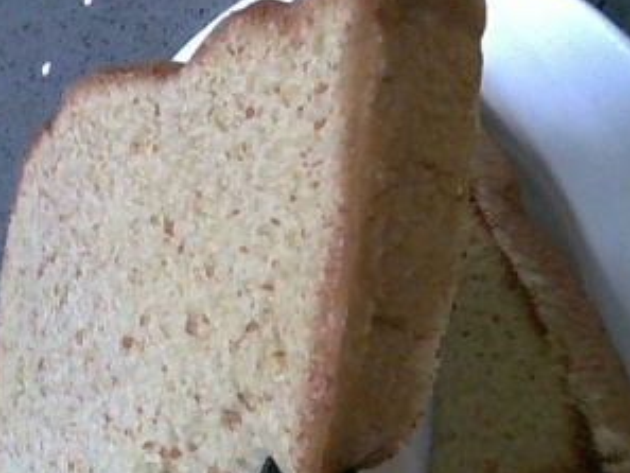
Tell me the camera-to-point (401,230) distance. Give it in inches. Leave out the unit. 3.7
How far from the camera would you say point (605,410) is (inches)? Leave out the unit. 5.5
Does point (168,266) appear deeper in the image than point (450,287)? Yes.
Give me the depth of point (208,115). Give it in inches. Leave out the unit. 4.8
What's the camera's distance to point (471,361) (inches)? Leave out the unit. 6.1
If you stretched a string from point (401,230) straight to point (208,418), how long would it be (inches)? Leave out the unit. 1.5
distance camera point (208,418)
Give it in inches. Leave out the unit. 4.3
